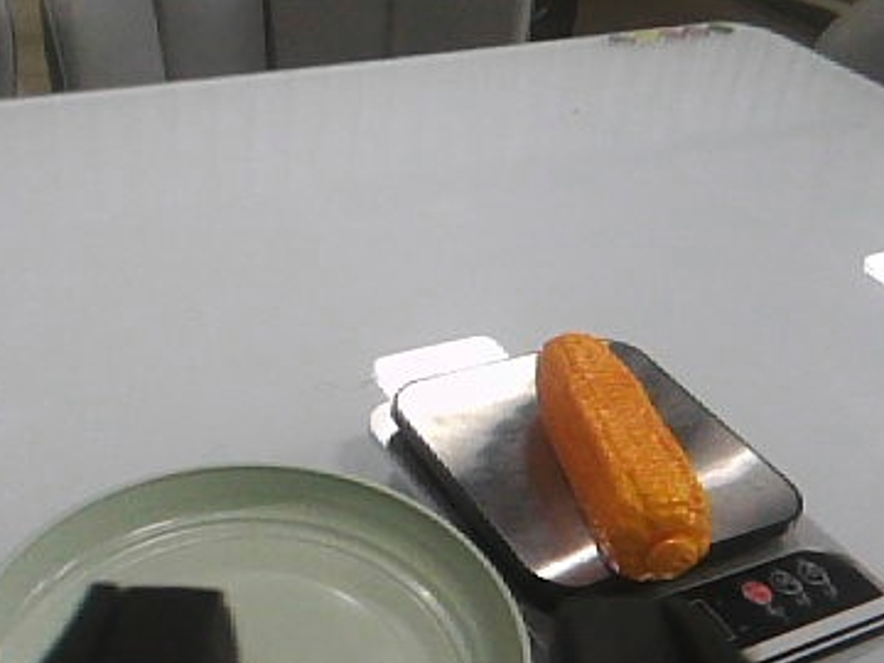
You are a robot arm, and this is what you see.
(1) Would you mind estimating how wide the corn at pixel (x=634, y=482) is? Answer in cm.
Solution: I'd put it at 4.4 centimeters.
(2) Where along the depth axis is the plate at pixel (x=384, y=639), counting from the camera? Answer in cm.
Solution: The plate at pixel (x=384, y=639) sits about 45.9 centimeters away.
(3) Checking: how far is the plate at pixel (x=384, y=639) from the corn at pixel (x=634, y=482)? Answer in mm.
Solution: Somewhere around 112 millimeters.
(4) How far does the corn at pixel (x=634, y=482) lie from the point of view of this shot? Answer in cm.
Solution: Roughly 44.2 centimeters.
